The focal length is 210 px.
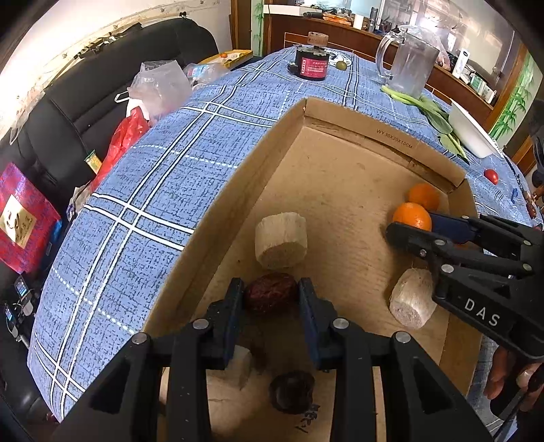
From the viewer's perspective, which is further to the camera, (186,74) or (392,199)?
(186,74)

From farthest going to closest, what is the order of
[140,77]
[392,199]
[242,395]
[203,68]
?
[203,68], [140,77], [392,199], [242,395]

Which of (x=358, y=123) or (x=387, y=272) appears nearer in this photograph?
(x=387, y=272)

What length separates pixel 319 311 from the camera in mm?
86

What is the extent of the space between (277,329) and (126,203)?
0.155 m

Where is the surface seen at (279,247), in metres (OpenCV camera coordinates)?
(0.004, 0.010, 0.115)

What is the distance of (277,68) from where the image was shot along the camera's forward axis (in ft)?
0.951

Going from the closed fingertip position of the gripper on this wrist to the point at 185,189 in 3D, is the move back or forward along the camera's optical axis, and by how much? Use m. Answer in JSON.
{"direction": "forward", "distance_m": 0.033}

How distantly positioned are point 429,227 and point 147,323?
0.193 m

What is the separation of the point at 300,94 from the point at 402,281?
0.267 meters

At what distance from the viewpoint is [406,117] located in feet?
0.847

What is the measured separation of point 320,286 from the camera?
0.426 feet

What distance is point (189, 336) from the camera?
67mm

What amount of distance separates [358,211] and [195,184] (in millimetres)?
138

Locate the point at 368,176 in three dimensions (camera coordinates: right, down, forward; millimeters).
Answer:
(92, -49, 180)

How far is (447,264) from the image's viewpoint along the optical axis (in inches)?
2.94

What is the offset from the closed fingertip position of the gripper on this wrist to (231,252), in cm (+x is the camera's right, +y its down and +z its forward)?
(-2.7, -1.9, 1.0)

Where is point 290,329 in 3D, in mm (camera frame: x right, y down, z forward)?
(12, 61, 117)

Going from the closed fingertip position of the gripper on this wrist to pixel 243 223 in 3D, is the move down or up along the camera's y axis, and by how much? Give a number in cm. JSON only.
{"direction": "up", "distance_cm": 3.9}

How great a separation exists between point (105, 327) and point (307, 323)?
0.139 metres

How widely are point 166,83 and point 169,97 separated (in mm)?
49

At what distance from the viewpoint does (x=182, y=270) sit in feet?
0.333

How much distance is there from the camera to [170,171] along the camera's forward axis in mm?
170

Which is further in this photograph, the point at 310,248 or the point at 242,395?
the point at 310,248

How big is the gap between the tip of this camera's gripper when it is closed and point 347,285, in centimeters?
5.2

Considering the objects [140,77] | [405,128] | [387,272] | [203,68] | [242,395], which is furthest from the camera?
[203,68]

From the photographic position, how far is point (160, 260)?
5.31 inches
